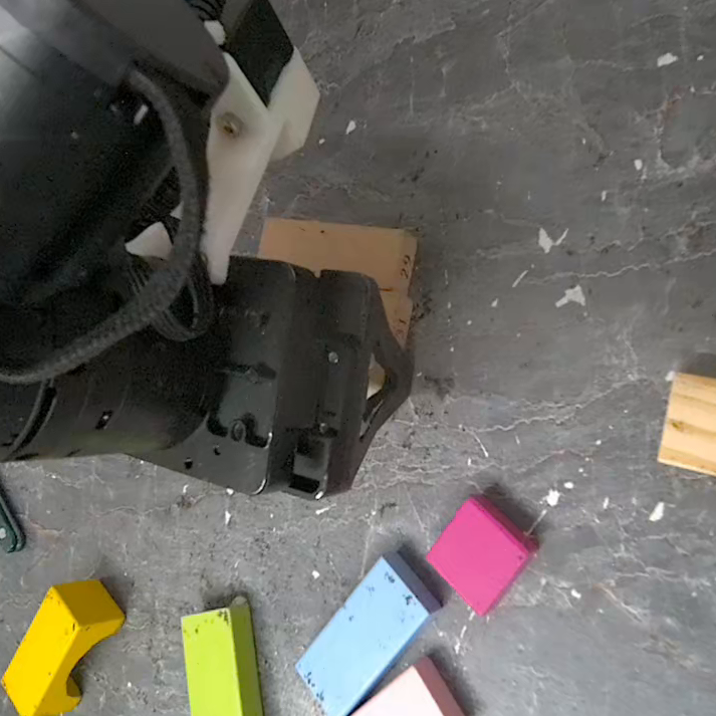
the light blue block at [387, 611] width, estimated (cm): 2.9
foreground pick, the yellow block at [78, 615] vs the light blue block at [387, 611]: light blue block
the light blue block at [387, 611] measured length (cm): 6.4
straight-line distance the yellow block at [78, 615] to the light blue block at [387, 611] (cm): 16.4
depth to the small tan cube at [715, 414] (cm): 21.9
